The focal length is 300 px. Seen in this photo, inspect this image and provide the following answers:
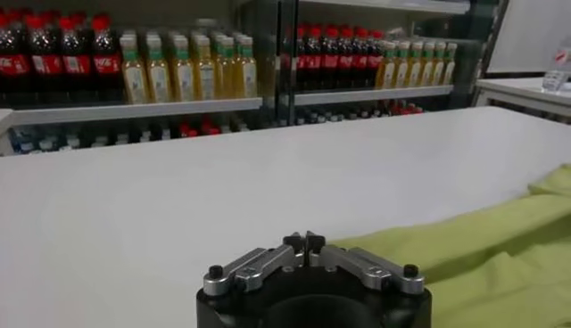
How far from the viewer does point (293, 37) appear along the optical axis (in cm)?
91.6

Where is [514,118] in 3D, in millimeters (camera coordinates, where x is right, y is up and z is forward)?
(574, 124, 731)

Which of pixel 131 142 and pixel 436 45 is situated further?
pixel 436 45

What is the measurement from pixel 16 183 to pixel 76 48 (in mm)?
619

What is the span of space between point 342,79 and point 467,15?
27.48 inches

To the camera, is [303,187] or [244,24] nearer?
[303,187]

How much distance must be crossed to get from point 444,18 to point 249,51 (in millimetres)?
1065

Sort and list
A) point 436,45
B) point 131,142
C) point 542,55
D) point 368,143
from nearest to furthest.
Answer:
point 368,143 → point 131,142 → point 436,45 → point 542,55

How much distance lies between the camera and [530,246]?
0.969 ft

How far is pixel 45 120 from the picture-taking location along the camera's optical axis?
0.817 m

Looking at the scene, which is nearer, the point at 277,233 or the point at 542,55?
the point at 277,233

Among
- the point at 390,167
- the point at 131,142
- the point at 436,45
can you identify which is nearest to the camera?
the point at 390,167

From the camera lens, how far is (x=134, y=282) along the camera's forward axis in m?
0.235

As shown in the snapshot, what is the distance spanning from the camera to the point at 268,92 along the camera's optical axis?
39.90 inches

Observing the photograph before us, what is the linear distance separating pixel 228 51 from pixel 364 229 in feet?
2.787

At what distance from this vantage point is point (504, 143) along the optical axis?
22.69 inches

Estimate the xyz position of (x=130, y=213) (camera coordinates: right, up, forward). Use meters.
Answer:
(-0.166, -0.048, 0.313)

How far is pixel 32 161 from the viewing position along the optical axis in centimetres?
39.9

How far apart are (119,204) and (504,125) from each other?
79.2 cm

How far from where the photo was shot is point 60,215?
305 millimetres

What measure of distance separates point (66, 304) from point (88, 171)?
0.220m

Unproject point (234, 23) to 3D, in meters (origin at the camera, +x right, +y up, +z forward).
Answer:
(-0.211, 0.594, 1.199)

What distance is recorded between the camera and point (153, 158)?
430 mm
